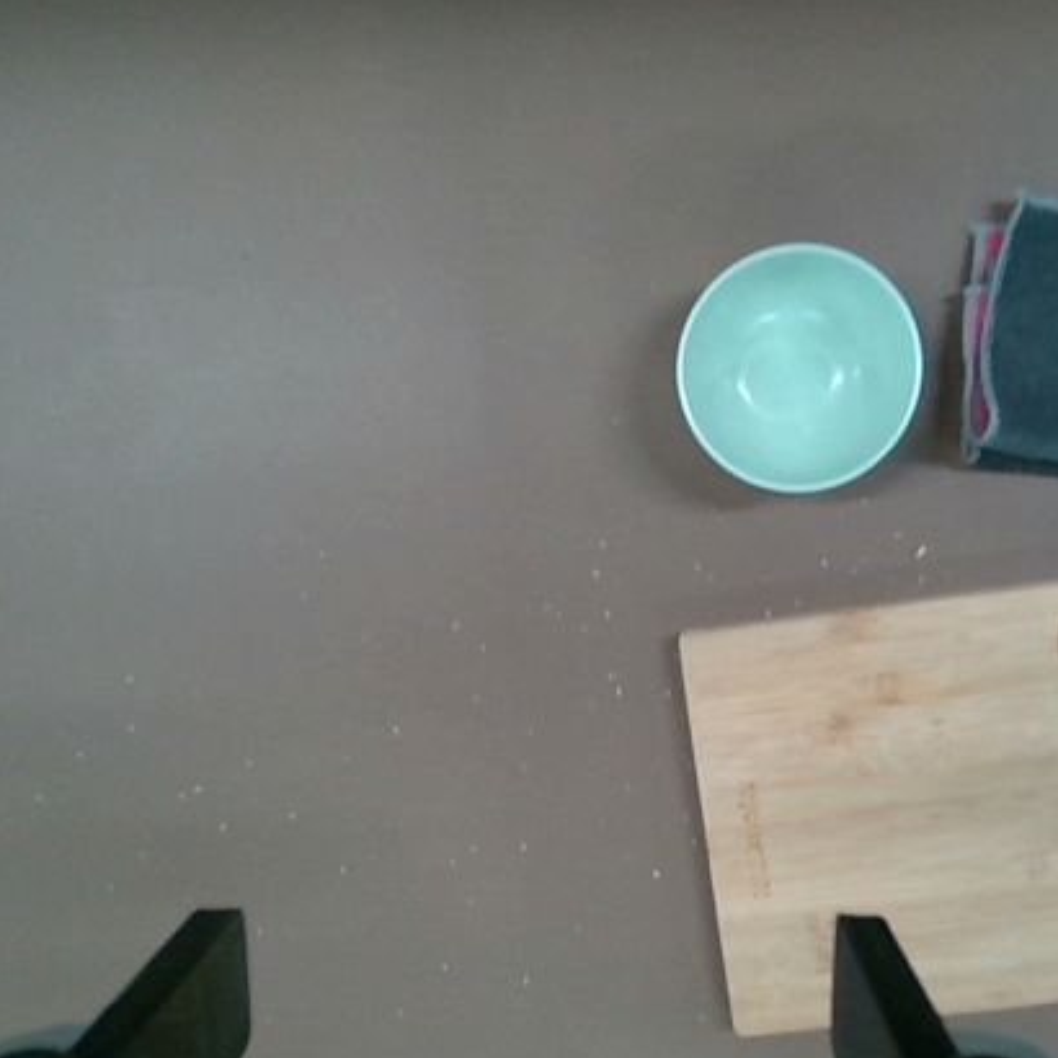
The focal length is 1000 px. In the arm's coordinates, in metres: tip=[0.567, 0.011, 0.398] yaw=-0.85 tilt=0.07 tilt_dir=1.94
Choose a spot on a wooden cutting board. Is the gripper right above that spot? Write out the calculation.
Wooden cutting board: at (909, 765)
Where the gripper would land: (639, 615)
Offset right in the image ≈ 0.148 m
Offset up in the image ≈ -0.081 m
Image right, in the arm's axes = (cos(yaw), sin(yaw)) = (cos(-0.85), sin(-0.85)) = (0.660, -0.751)
Image up, in the arm's axes = (-sin(yaw), cos(yaw)) = (0.751, 0.660)
Move = offset right × image right + offset up × image up = 0.148 × (0.660, -0.751) + (-0.081) × (0.751, 0.660) = (0.037, -0.165) m
Goal = tip + move = (0.567, 0.011) + (0.037, -0.165) = (0.604, -0.154) m
Length of the move = √(0.037² + (-0.165)²) = 0.169 m
Lined up (within 0.02 m)? 0.169 ≥ 0.02, so no
